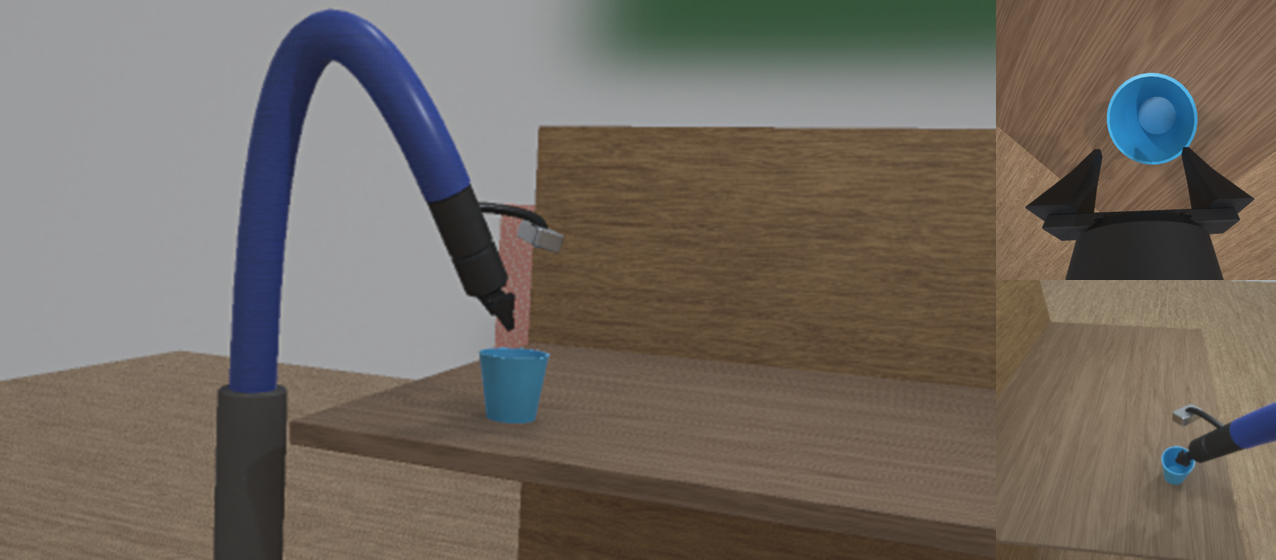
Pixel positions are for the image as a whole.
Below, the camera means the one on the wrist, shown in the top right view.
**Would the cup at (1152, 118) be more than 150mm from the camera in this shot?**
Yes.

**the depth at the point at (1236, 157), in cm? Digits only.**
20

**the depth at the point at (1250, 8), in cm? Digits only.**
16

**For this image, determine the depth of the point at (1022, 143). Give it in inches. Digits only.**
12

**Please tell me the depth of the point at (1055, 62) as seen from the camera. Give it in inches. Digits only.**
9

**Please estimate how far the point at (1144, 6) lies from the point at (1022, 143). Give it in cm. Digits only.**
32

